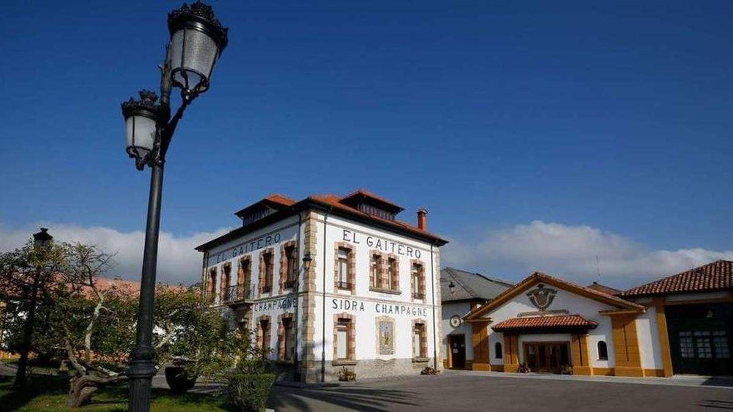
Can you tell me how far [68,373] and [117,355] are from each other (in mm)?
9722

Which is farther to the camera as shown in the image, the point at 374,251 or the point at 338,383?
the point at 374,251

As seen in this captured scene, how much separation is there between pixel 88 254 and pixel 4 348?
181 inches

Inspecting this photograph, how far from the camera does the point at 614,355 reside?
23.7 m

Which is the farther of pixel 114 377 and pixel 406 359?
pixel 406 359

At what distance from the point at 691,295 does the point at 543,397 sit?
38.5 ft

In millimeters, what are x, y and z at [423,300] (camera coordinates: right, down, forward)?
(3139, 5204, 26547)

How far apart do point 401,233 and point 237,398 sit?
615 inches

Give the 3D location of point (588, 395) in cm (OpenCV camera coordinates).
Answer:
(723, 617, 1573)

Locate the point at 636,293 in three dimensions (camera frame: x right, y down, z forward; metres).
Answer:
(13.28, 4.30, 23.78)

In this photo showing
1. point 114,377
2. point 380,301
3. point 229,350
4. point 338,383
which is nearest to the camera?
point 114,377

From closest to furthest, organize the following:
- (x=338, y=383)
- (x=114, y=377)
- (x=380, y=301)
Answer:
(x=114, y=377), (x=338, y=383), (x=380, y=301)

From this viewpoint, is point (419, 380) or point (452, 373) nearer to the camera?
point (419, 380)

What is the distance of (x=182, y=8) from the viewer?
397 cm

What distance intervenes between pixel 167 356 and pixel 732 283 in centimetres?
2283

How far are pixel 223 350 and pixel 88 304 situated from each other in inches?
133

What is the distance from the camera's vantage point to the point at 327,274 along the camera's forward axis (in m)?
21.4

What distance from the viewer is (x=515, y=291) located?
91.4 ft

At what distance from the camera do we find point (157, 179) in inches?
162

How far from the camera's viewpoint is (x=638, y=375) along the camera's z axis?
897 inches

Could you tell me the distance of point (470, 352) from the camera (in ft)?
97.3

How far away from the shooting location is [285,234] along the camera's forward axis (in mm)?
22859

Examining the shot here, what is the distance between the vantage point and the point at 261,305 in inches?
923
